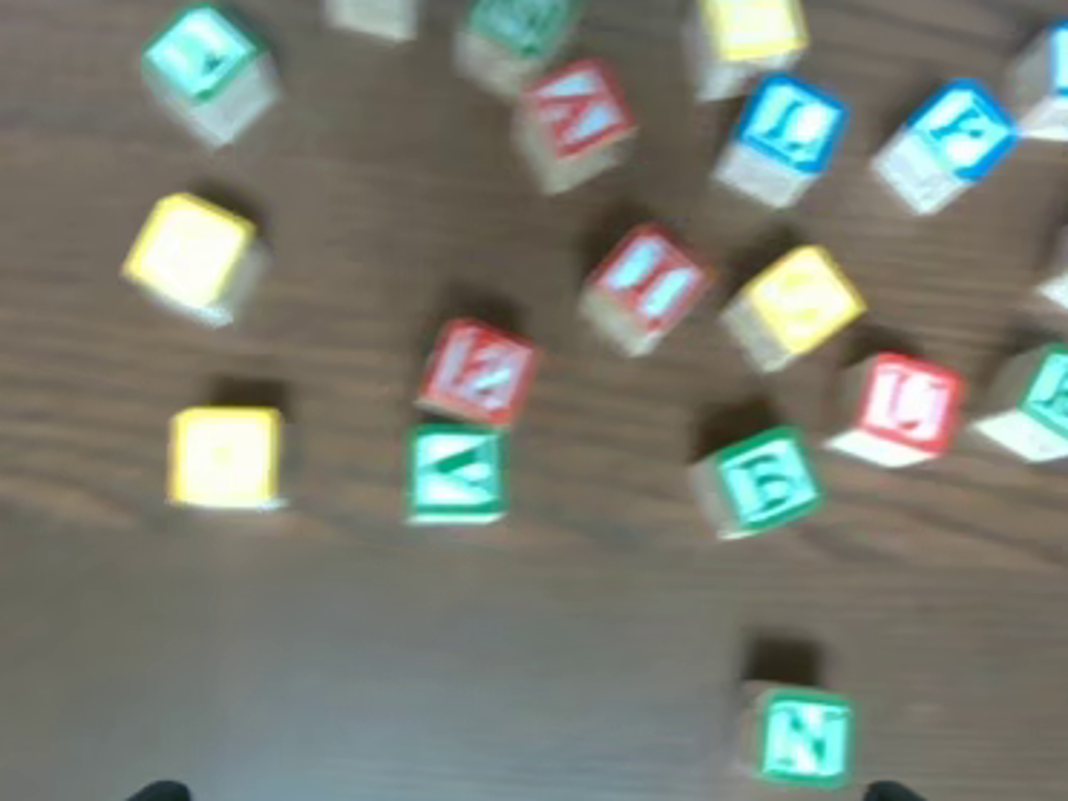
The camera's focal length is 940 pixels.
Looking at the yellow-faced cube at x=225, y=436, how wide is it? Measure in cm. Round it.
About 3 cm
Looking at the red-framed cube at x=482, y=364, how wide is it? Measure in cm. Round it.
About 3 cm
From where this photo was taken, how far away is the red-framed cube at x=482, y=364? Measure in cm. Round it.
About 31 cm
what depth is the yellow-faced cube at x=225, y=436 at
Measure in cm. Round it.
About 31 cm
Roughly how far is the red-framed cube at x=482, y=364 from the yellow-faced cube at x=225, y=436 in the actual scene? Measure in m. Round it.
About 0.09 m
